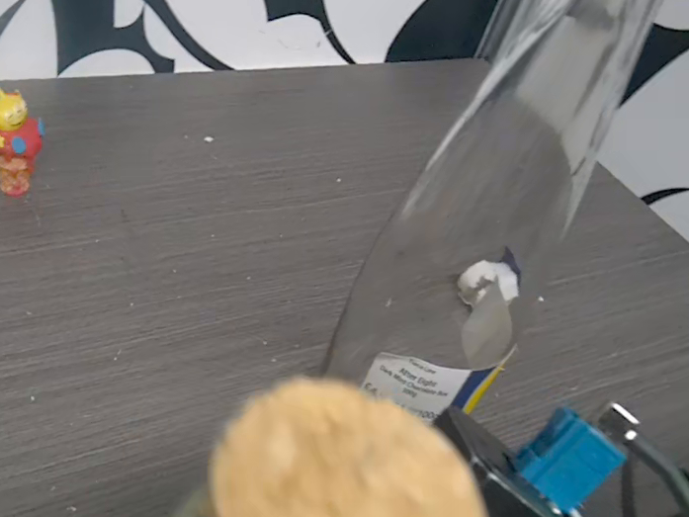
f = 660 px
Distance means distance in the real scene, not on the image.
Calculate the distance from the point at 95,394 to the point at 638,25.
That's roughly 298 mm.

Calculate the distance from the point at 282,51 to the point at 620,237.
That's roughly 366 mm.

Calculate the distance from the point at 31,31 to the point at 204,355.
That's roughly 346 mm.

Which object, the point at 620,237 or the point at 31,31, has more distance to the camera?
The point at 620,237 is deeper.

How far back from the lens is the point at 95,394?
I'd estimate 363 mm.

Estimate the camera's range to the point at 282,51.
That's 731 mm.

